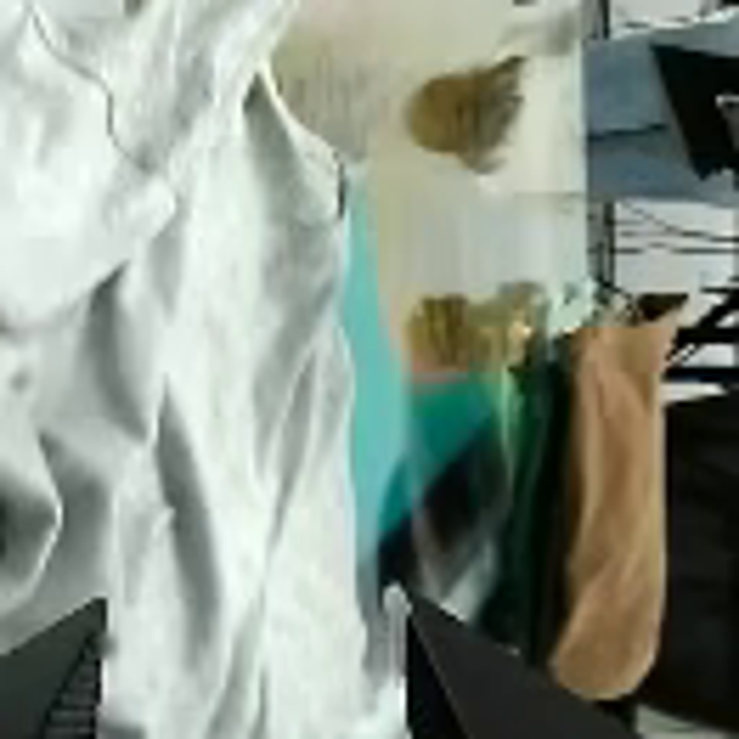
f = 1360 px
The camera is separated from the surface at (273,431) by 0.654m.
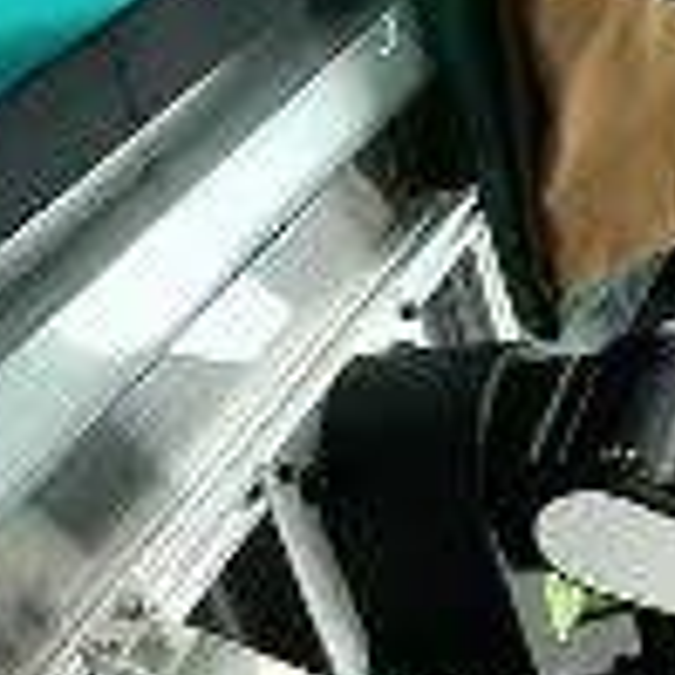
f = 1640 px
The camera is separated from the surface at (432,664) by 0.669m.
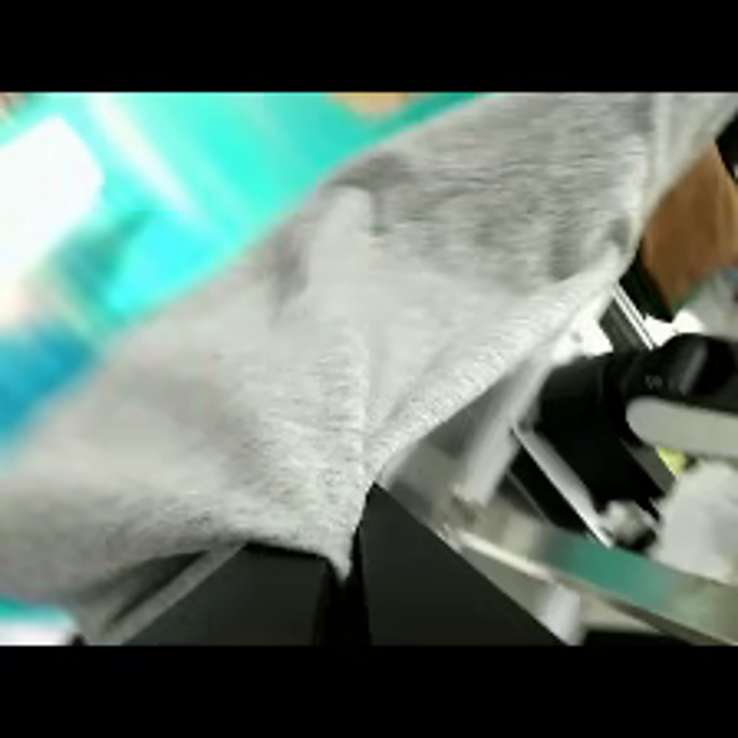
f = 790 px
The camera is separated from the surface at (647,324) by 0.868m.
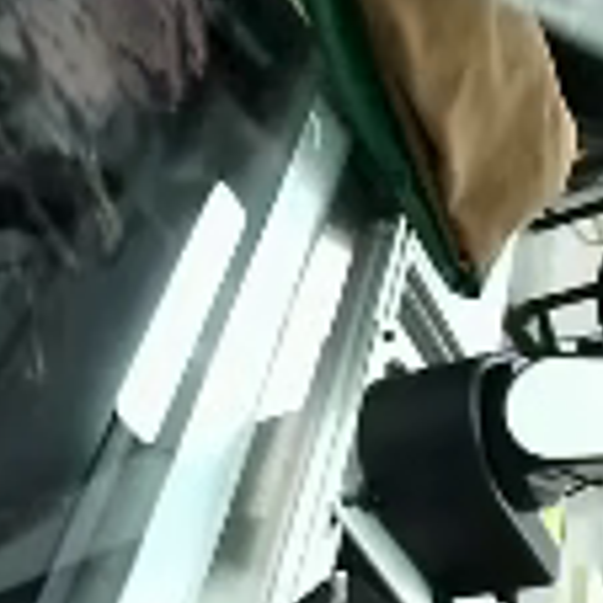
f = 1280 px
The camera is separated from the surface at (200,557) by 0.571m.
